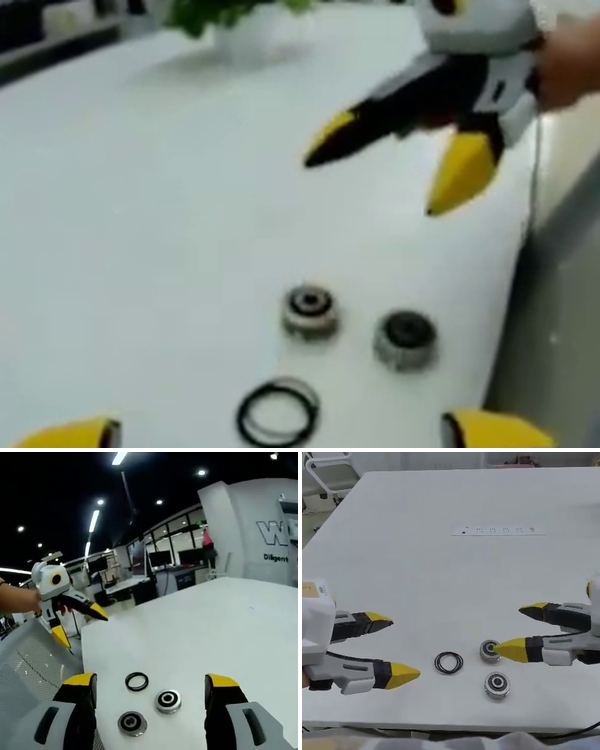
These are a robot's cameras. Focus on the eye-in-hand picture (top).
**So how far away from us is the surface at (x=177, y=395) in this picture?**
Estimated at 251 mm.

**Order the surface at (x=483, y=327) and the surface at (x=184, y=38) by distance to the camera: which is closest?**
Going with the surface at (x=483, y=327).

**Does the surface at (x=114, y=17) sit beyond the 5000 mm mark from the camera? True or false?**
False

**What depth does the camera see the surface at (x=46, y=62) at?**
I'd estimate 2193 mm.

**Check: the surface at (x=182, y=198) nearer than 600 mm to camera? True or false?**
True

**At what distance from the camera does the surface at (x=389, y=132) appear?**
Its depth is about 295 mm.

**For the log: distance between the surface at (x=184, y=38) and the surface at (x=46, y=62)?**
They're about 1576 mm apart.

